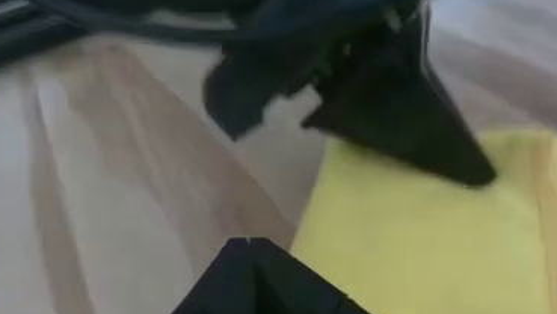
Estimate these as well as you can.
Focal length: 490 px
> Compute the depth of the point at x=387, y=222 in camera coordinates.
About 21.1 cm
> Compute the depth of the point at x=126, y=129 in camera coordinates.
About 28.6 cm
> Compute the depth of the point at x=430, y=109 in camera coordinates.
About 21.0 cm
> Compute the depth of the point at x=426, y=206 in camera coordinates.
About 21.6 cm
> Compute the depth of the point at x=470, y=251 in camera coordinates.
About 19.8 cm
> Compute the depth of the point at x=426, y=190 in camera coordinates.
About 22.1 cm
